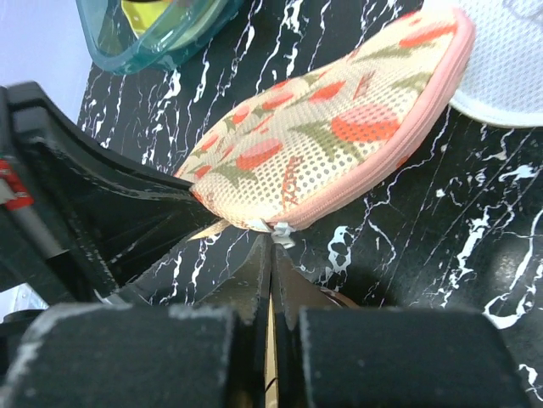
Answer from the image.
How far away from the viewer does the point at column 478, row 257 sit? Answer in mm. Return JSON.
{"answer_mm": 247}

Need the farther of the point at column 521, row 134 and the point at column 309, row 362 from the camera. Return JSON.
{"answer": "point at column 521, row 134"}

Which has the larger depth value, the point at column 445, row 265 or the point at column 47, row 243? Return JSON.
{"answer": "point at column 445, row 265"}

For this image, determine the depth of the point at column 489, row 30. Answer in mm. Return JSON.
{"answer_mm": 245}

